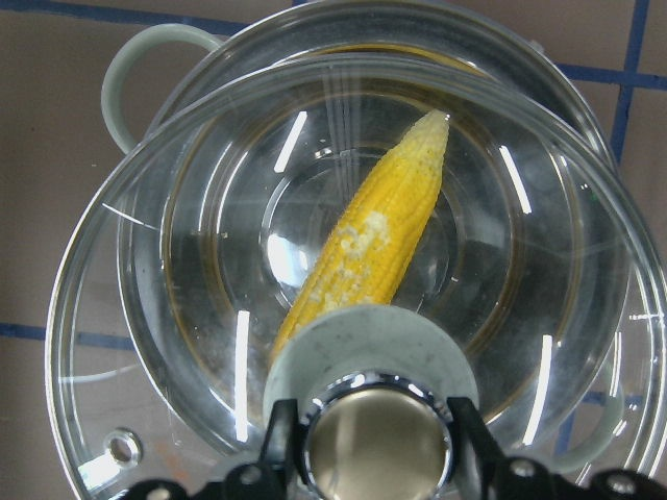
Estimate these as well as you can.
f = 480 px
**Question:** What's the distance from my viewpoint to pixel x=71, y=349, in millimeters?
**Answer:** roughly 187 millimeters

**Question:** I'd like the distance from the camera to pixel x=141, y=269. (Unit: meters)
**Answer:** roughly 0.21 meters

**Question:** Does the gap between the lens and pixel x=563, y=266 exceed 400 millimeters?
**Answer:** no

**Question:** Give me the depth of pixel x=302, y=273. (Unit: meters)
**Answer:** roughly 0.27 meters

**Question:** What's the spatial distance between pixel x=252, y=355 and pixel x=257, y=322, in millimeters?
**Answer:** roughly 18 millimeters

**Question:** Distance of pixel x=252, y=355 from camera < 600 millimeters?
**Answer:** yes

